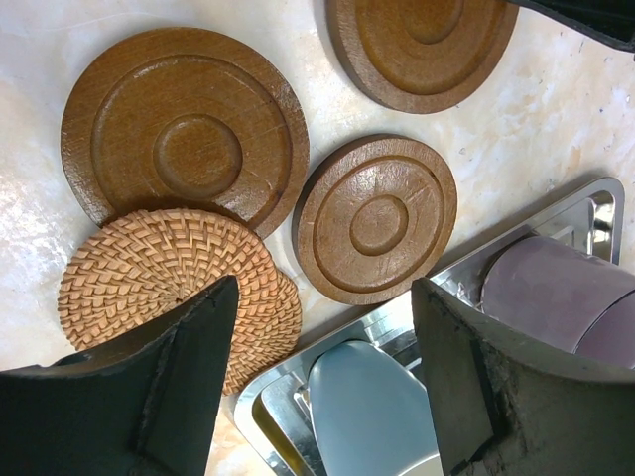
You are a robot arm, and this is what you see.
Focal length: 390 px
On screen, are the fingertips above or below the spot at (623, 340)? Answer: The fingertips appear above the spot at (623, 340) in the image.
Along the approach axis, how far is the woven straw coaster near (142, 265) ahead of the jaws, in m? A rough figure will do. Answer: The woven straw coaster near (142, 265) is 0.03 m ahead.
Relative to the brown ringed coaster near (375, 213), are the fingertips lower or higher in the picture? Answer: In the picture, the fingertips appear lower than the brown ringed coaster near (375, 213).
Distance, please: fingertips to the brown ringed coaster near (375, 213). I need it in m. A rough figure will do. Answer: The gap is 0.10 m.
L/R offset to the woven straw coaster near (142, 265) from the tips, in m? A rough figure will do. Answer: Should be 0.09 m left.
